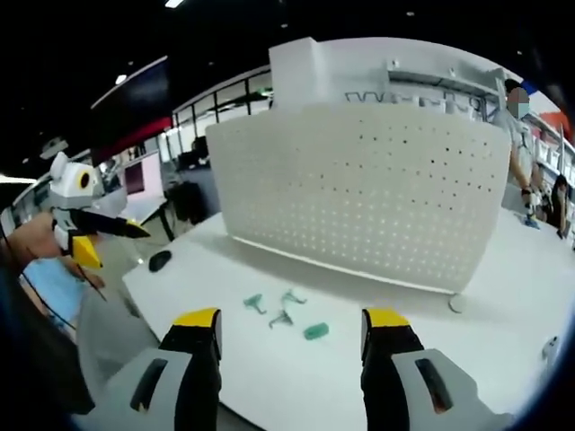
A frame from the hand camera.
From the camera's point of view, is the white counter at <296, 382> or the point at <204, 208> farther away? the point at <204, 208>
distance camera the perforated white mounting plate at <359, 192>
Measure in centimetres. 33.9 cm
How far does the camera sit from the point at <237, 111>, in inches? 143.4 in
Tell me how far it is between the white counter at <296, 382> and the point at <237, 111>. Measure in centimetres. 454.3 cm
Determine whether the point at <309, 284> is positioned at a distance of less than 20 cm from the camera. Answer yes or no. no
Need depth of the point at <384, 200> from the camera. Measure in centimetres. 31.8 cm
